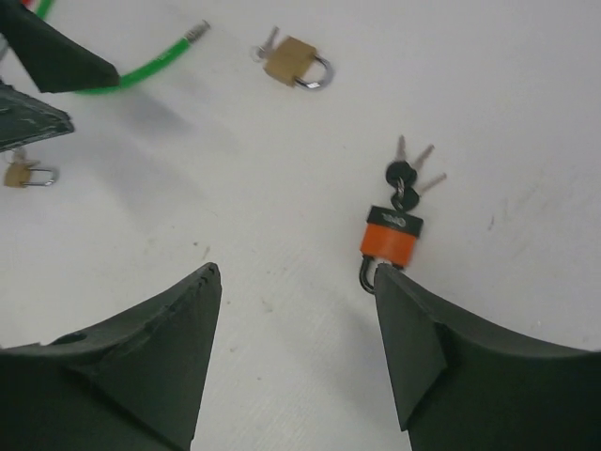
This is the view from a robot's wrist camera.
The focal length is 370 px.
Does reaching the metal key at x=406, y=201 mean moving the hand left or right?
right
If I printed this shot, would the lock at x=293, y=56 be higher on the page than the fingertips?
Yes.
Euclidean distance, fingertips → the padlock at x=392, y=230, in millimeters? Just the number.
173
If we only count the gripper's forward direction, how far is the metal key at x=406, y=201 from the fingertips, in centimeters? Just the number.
14.2
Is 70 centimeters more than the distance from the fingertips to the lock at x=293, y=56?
Yes.
